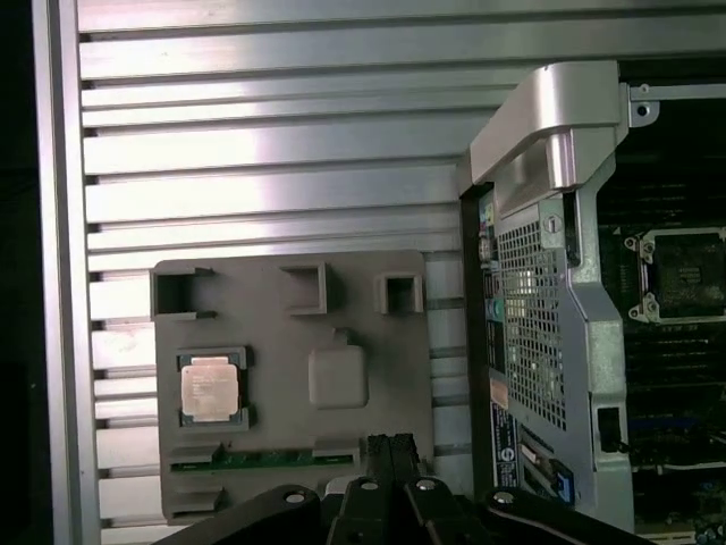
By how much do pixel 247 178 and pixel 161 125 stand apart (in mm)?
85

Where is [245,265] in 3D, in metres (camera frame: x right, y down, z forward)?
(-0.093, -0.011, 0.361)

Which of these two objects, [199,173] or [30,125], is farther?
[30,125]

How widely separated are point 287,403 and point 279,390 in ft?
0.041

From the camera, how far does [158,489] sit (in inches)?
14.14

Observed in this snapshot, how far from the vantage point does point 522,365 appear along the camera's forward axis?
0.284 meters

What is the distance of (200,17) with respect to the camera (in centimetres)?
37.1

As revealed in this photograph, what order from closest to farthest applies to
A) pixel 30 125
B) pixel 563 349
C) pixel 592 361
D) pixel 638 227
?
pixel 592 361 → pixel 563 349 → pixel 638 227 → pixel 30 125

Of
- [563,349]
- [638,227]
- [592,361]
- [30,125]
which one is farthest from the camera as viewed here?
[30,125]

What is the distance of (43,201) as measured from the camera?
36.4 cm

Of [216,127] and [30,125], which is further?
[30,125]

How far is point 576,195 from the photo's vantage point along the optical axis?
8.56 inches

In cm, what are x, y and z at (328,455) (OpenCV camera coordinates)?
(-2.5, 13.3, 33.6)

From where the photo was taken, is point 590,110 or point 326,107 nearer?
point 590,110

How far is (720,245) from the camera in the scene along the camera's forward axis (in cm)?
35.3

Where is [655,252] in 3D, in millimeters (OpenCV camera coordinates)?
(232, -21, 352)

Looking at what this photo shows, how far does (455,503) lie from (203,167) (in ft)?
1.106

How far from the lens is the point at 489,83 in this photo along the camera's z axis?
1.227 feet

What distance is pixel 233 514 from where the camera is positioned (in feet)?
0.321

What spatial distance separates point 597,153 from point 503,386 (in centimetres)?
17.7

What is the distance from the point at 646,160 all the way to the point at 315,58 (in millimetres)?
278

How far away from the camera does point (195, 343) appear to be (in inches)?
14.10
